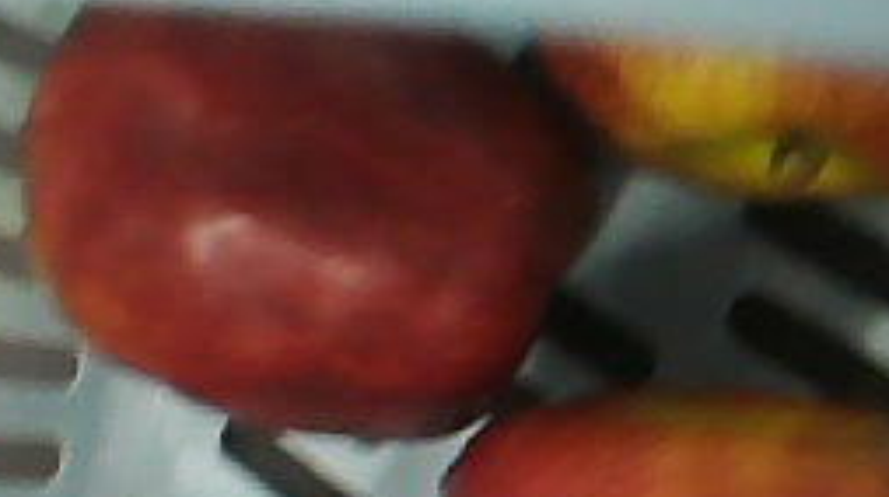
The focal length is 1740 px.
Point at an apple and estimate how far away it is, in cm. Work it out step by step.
Position in the image: (320, 225)
Edges: (29, 194), (576, 252)
Apparent size = sqrt((576 - 29)^2 + (252 - 194)^2) = 550 px
Real size: about 7.9 cm
Distance = focal length * real size / apparent size = 1740 * 7.9 / 550 = 25.0 cm
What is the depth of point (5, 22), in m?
0.265
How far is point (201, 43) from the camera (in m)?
0.245
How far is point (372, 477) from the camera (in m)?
0.294
